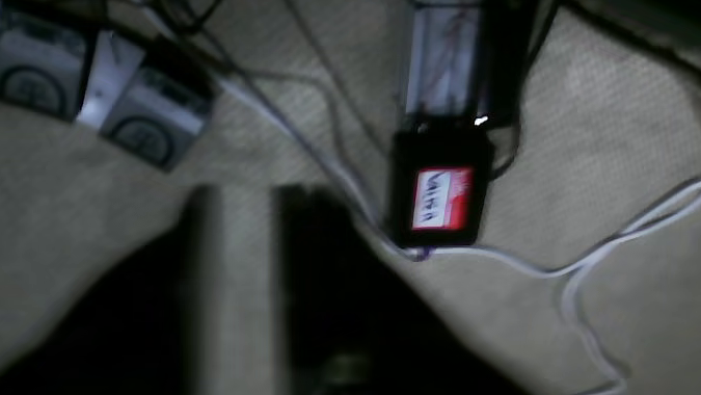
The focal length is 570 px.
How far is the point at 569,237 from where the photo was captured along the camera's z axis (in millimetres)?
741

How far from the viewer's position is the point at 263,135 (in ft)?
1.896

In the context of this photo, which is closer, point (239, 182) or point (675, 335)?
point (239, 182)

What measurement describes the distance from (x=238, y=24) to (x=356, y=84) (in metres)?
0.126

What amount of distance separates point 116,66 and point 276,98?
154 millimetres

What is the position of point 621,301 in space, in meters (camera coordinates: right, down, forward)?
(0.353, 0.141, 0.812)

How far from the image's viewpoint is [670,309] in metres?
0.826

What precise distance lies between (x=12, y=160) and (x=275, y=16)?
31.4 cm

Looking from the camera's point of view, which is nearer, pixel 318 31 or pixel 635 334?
pixel 318 31

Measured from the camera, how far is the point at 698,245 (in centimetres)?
76.6

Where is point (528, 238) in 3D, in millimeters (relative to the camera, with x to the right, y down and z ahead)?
(212, 52, 738)

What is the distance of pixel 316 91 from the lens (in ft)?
1.828

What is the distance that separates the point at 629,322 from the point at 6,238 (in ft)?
2.692

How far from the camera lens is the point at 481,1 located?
482 mm

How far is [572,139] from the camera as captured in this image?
2.169ft

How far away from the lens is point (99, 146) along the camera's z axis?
552mm

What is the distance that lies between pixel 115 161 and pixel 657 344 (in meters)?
0.778

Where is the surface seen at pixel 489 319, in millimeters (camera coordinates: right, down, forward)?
(187, 170, 814)

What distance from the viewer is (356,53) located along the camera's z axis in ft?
1.771

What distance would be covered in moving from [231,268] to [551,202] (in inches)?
15.17
